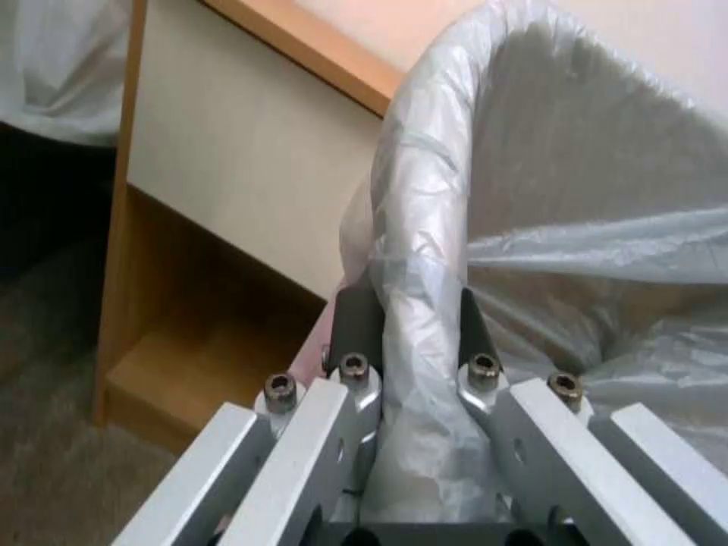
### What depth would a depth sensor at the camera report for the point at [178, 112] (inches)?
Roughly 12.5 in.

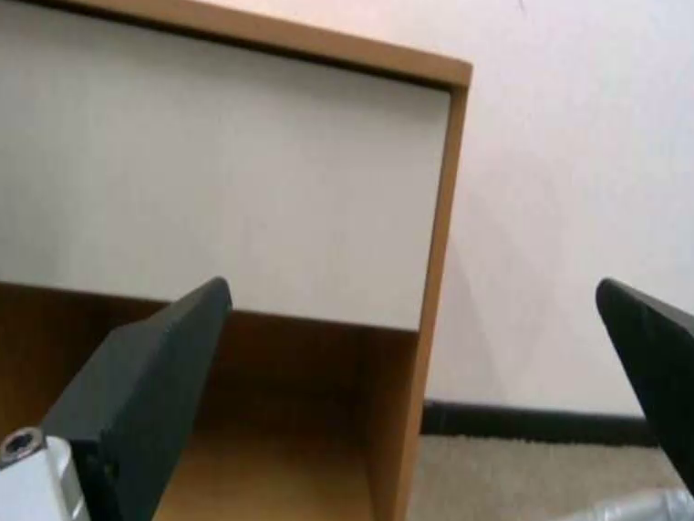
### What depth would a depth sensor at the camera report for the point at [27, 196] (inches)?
Roughly 12.3 in.

